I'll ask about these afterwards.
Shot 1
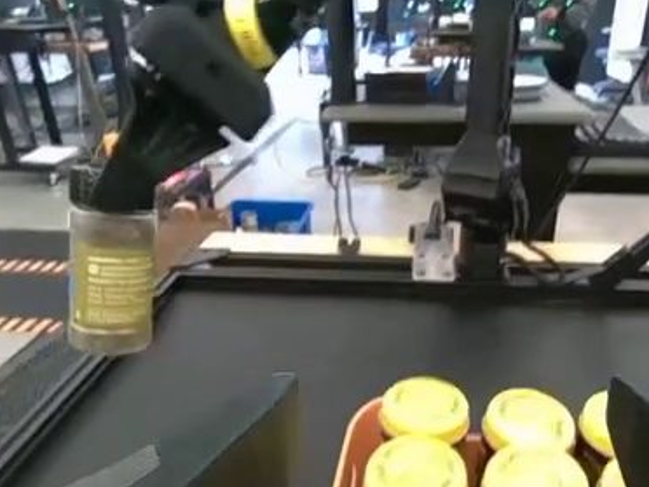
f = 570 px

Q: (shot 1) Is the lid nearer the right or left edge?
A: Right.
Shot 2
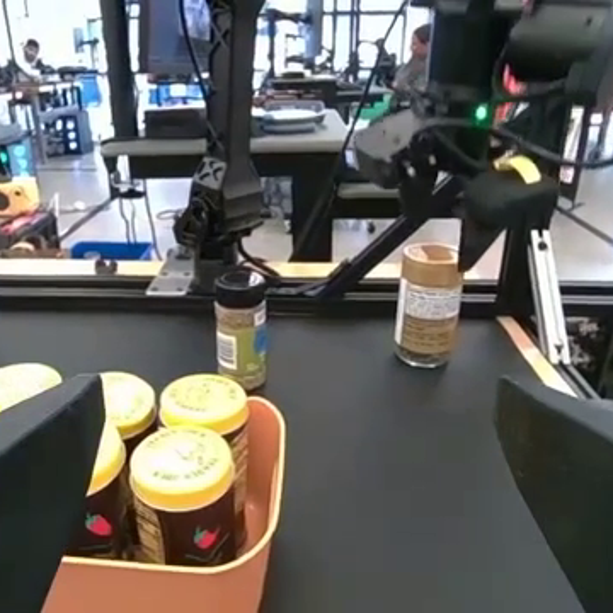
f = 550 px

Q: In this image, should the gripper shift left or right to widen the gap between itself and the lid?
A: Right.
